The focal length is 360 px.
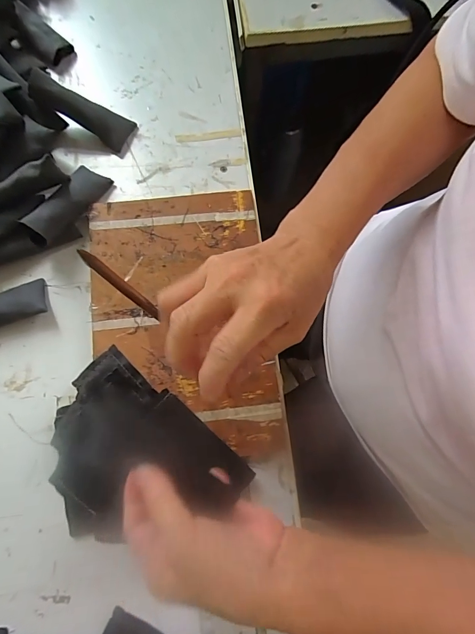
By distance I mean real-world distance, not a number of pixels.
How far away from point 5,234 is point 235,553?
13.75 inches

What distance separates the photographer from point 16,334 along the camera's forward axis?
358mm

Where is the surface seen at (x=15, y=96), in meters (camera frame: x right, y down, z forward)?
(-0.232, -0.229, 0.360)

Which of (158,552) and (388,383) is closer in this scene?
(158,552)

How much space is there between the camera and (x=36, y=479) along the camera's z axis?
334mm

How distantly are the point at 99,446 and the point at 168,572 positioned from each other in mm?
151

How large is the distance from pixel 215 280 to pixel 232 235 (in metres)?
0.18

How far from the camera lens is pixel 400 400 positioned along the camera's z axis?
30.7 cm

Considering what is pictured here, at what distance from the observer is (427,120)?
26.9 centimetres

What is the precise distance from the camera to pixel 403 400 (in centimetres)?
30.5

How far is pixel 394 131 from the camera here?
0.27m

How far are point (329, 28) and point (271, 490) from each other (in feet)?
1.78

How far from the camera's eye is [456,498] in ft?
0.86

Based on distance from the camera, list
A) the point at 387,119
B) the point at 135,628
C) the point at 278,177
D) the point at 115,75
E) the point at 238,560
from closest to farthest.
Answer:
the point at 238,560
the point at 387,119
the point at 135,628
the point at 115,75
the point at 278,177

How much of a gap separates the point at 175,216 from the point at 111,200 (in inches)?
2.97

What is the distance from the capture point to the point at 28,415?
0.34 meters

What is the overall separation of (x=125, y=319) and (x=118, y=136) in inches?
8.58

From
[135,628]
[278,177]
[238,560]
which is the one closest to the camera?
[238,560]

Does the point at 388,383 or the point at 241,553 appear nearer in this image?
the point at 241,553

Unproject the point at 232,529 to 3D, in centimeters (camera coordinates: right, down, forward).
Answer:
(-0.4, 12.2, 20.6)

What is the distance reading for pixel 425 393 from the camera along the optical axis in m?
0.27

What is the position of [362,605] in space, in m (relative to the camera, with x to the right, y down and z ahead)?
(0.066, 0.153, 0.193)

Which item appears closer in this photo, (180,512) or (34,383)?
(180,512)
